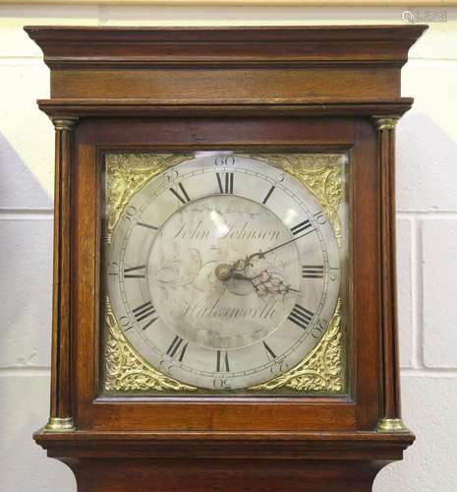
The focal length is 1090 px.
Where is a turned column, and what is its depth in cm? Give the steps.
Position in the image: (388, 276)
Endpoints: (388, 116), (391, 429)
Size in the image = sqrt((391 - 388)^2 + (429 - 116)^2) = 313 px
Physical size: about 38.1 cm
Depth = focal length * physical size / size in the image = 1090 * 38.1 / 313 = 132.7 cm
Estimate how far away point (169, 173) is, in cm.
136.2
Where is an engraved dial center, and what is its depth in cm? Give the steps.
Position in the image: (213, 277)
Endpoints: (213, 195), (231, 346)
Size in the image = sqrt((231 - 213)^2 + (346 - 195)^2) = 152 px
Physical size: about 19.0 cm
Depth = focal length * physical size / size in the image = 1090 * 19.0 / 152 = 136.2 cm
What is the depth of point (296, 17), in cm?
154.6
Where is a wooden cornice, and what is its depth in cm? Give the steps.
Position in the image: (222, 45)
Endpoints: (39, 45), (426, 28)
Size in the image = sqrt((426 - 39)^2 + (45 - 28)^2) = 387 px
Physical size: about 47.5 cm
Depth = focal length * physical size / size in the image = 1090 * 47.5 / 387 = 133.8 cm
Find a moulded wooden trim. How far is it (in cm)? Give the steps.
Position in the image: (225, 445)
Endpoints: (33, 436), (408, 445)
Size in the image = sqrt((408 - 33)^2 + (445 - 436)^2) = 375 px
Physical size: about 45.4 cm
Depth = focal length * physical size / size in the image = 1090 * 45.4 / 375 = 132.0 cm
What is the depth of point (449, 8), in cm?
154.6
